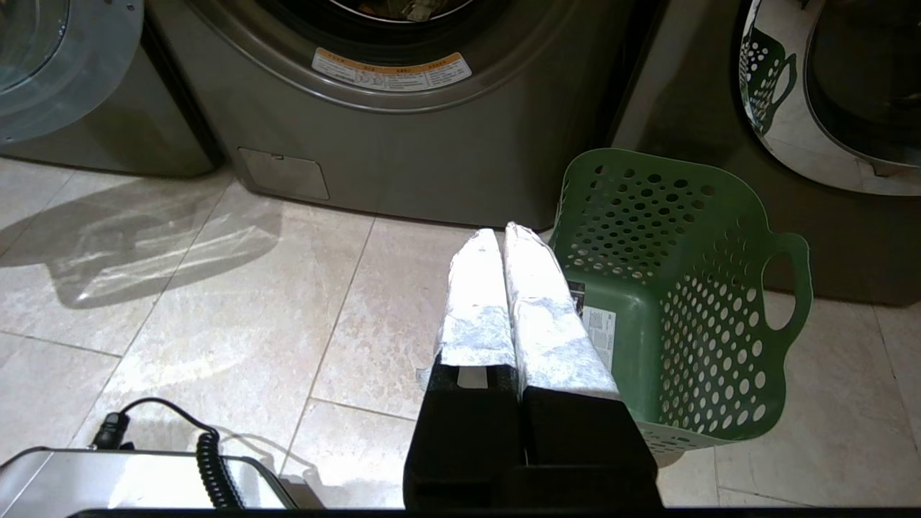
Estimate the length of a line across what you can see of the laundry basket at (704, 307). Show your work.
True span ≈ 39.2 cm
Edge pixels: (641, 153), (757, 437)
Span in pixels = √((757 − 641)² + (437 − 153)²) = 307 px
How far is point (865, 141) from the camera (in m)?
0.603
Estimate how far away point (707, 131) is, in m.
0.658
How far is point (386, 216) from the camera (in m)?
0.988
